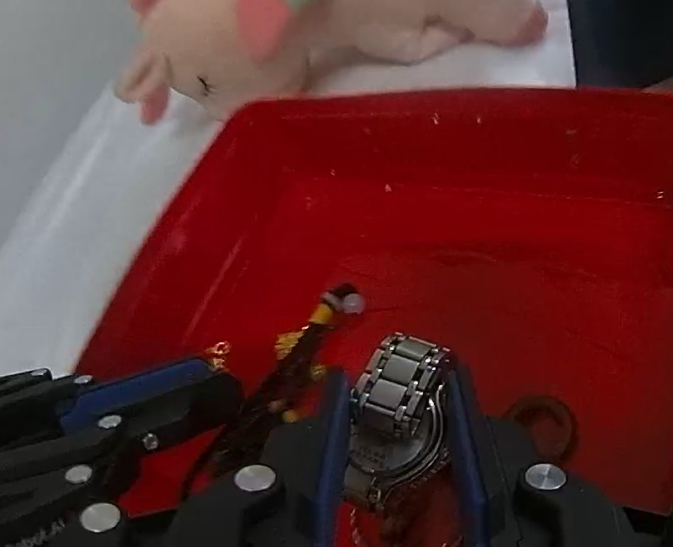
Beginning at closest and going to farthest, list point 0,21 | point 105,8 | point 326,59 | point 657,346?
1. point 657,346
2. point 326,59
3. point 0,21
4. point 105,8

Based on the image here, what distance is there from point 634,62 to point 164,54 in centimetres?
28.8

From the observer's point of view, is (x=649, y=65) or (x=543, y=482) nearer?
(x=543, y=482)

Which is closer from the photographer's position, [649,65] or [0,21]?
[649,65]

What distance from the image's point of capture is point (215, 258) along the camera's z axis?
0.914 feet

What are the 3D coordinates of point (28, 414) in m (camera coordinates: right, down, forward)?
(-0.108, 0.049, 0.151)

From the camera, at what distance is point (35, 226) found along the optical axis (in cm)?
48.6

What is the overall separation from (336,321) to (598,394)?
123 mm

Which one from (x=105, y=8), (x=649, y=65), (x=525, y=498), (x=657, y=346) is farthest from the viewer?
(x=105, y=8)

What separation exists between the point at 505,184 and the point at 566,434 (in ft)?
0.405

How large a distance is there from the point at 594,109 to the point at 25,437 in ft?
0.793

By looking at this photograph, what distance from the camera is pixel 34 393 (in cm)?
15.5

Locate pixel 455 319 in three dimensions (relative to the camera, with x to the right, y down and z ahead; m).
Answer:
(0.052, 0.020, 0.221)

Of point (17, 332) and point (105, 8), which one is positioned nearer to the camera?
point (17, 332)

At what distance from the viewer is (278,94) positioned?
361 mm

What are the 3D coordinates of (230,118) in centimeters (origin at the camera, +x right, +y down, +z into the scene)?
(-5.9, -8.3, 26.8)

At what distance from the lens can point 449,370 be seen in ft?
0.407

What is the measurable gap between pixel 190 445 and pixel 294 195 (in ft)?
0.515

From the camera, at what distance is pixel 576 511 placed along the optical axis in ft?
0.220

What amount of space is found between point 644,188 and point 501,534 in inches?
7.26

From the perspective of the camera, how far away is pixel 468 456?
0.287 ft

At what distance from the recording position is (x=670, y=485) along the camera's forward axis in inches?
5.58

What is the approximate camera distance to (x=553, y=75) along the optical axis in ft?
0.912
